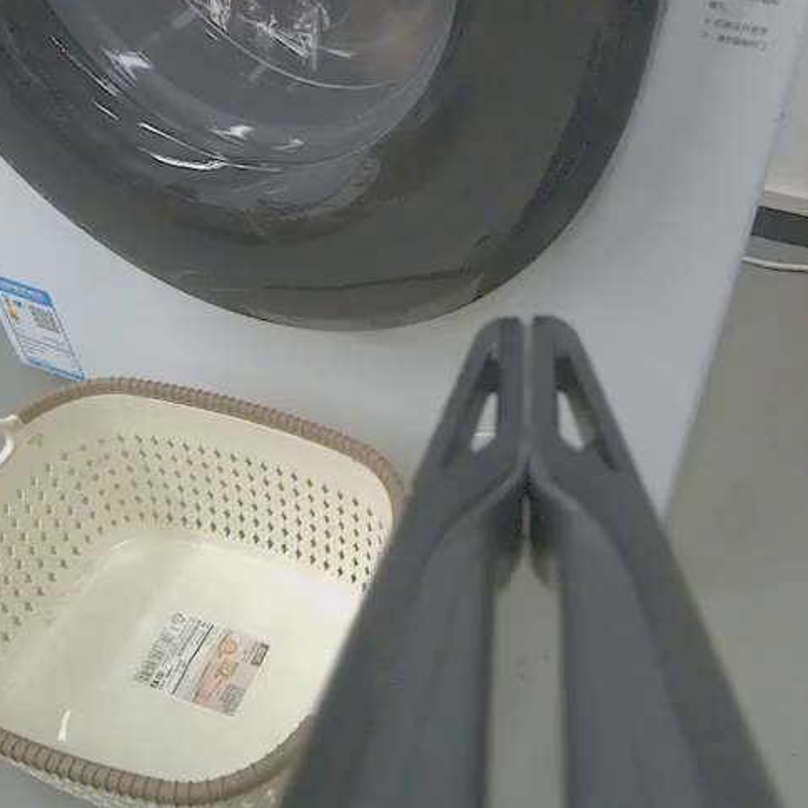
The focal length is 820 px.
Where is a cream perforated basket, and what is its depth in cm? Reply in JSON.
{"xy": [106, 616], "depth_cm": 60.9}
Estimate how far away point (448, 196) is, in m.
0.417
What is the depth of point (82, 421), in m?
0.595
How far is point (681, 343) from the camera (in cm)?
47.6
